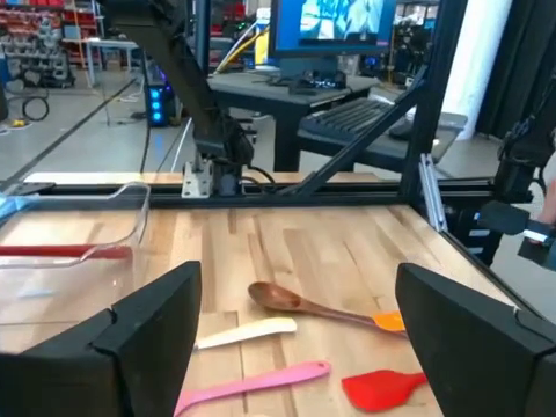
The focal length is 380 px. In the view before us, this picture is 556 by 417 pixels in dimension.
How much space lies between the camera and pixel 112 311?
7.2 centimetres

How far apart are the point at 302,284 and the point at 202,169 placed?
37.3 centimetres

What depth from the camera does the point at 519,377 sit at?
63 millimetres

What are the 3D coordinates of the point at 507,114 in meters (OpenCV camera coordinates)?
(2.353, -0.965, 3.883)

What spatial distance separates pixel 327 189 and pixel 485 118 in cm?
408.0

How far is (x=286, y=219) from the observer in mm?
670

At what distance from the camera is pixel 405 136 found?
91.6cm

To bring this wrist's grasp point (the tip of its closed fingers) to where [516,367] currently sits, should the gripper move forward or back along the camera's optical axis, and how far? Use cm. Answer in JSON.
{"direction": "back", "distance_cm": 4.5}

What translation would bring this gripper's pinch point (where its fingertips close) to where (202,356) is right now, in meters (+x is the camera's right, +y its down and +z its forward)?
(-0.086, 0.133, 0.275)

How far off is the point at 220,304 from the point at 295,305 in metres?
0.092

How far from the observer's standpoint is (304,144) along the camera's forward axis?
0.988m

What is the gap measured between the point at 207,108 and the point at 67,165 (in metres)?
3.031

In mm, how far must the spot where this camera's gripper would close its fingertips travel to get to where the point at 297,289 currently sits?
396

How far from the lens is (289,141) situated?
101.3 cm

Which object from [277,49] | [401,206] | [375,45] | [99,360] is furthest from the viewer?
[375,45]

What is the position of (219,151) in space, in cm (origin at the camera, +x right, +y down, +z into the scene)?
(-10.1, -9.8, 64.2)

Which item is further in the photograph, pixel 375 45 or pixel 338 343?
pixel 375 45

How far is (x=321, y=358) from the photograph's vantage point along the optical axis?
1.290 ft

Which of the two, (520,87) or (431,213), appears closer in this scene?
(431,213)

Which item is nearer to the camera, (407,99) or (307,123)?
(407,99)

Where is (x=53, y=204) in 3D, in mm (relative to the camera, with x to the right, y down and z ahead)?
(-390, -7, 637)

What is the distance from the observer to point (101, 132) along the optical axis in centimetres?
396.9

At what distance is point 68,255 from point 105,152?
3311mm

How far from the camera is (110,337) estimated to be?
6.2 centimetres

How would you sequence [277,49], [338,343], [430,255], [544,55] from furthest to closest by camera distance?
[544,55]
[277,49]
[430,255]
[338,343]

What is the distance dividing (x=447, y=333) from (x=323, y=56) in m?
1.106

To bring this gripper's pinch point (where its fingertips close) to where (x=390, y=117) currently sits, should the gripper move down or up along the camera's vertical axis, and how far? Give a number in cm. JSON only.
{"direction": "up", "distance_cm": 18.4}
